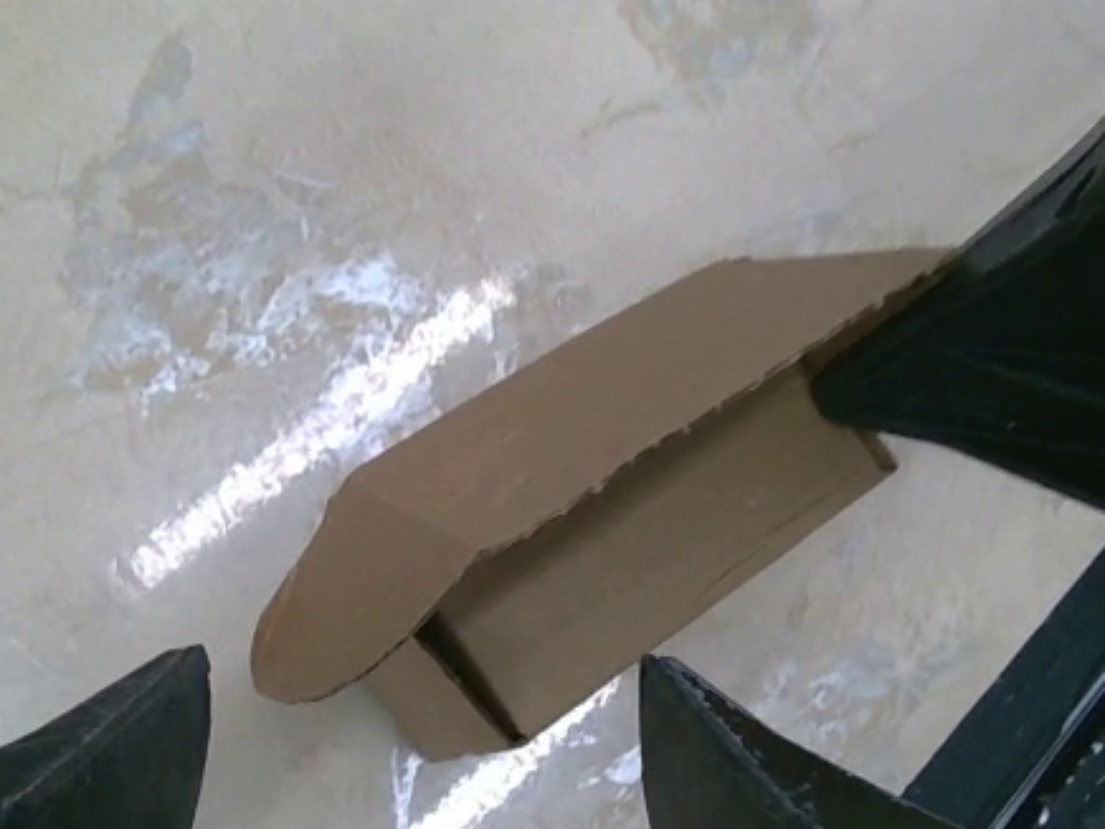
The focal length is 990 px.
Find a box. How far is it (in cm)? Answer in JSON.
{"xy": [665, 500], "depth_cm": 20.4}
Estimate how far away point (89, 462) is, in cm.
27.9
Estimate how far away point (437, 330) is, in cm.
31.2
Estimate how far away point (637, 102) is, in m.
0.344
